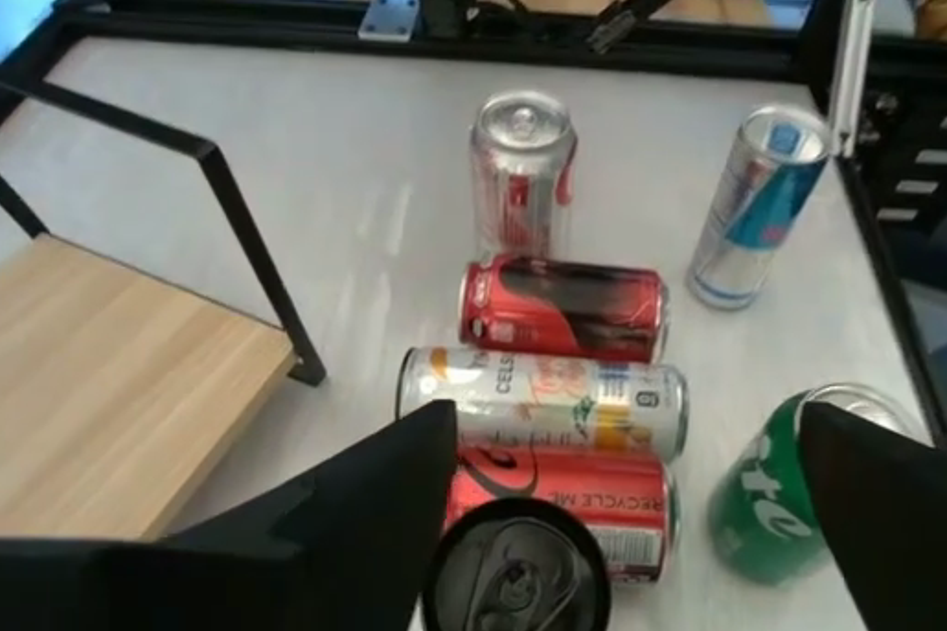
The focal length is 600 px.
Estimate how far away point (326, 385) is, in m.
0.38
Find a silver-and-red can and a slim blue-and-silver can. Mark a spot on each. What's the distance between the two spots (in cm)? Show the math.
Silver-and-red can: pixel (521, 164), depth ~ 34.6 cm
Slim blue-and-silver can: pixel (754, 206), depth ~ 34.7 cm
Gap across the image ~ 13.8 cm
Depth gap = 34.7 - 34.6 = 0.1 cm
Distance = sqrt(gap across the image**2 + depth gap**2) = sqrt(13.8**2 + 0.1**2) = 13.8 cm
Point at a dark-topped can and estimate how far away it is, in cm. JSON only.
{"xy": [512, 576], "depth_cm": 17.3}
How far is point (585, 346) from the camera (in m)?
0.35
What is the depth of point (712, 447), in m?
0.37
